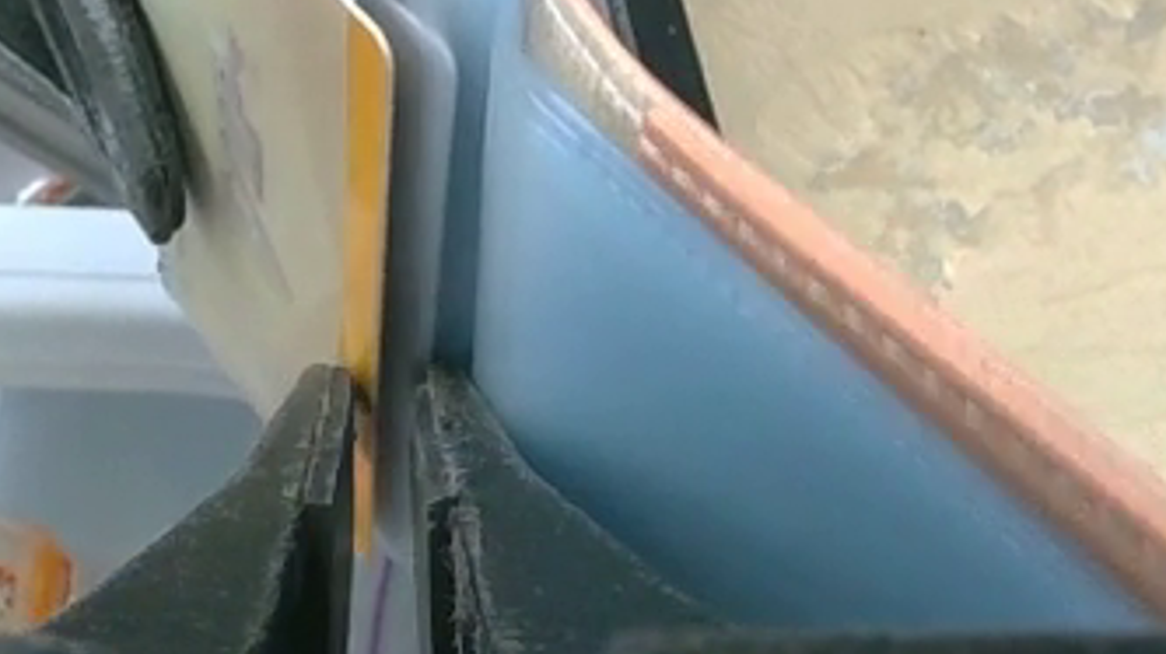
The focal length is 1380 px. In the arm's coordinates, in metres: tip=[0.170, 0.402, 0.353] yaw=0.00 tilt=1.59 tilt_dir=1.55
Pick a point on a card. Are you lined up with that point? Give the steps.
Card: pixel (281, 75)
Going straight down, the gripper lands at: (376, 381)
Offset right in the picture ≈ 0.016 m (measured parallel to the ground, though from here the point appears left of the landing spot)
Offset up in the picture ≈ 0.012 m
Picture right, in the arm's axes = (cos(yaw), sin(yaw)) = (cos(0.00), sin(0.00)) = (1.000, 0.000)
Picture up, in the arm's axes = (-sin(yaw), cos(yaw)) = (0.000, 1.000)
Move = offset right × picture right + offset up × picture up = 0.016 × (1.000, 0.000) + 0.012 × (0.000, 1.000) = (0.016, 0.012) m
New position = tip + move = (0.170, 0.402) + (0.016, 0.012) = (0.186, 0.414) m
Distance to move = √(0.016² + 0.012²) = 0.02000 m
Lined up (within 0.02 m)? 0.02000 ≥ 0.02, so no
